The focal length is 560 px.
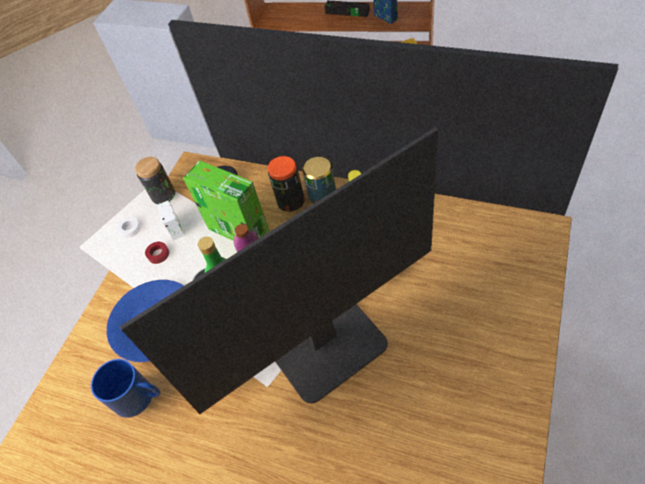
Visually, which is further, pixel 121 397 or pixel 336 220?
pixel 121 397

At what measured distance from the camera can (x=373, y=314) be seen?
4.114 feet

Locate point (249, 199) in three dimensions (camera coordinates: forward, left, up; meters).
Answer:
(1.272, 0.165, 0.096)

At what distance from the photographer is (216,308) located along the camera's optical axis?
0.874 metres

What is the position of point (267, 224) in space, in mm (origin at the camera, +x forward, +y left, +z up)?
(1439, 140, 44)

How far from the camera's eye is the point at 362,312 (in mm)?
1248

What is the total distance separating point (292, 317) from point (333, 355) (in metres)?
0.209

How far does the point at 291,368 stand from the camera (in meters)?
1.193

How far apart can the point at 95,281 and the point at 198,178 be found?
55.30 inches

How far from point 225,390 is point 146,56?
1.866 meters

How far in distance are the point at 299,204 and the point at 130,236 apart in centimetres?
44.6

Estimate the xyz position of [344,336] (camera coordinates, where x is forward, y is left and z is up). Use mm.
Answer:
(1220, -49, -204)

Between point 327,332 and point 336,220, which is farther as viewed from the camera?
point 327,332

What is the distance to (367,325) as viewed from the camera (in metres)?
1.228

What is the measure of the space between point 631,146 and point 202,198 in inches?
82.09

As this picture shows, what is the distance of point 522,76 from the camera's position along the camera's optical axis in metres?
1.251

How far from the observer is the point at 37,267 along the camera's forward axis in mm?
2542

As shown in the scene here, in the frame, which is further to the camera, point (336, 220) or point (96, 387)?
point (96, 387)

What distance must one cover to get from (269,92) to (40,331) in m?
1.508

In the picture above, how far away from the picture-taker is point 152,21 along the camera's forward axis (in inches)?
92.36

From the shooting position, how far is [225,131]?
1749mm
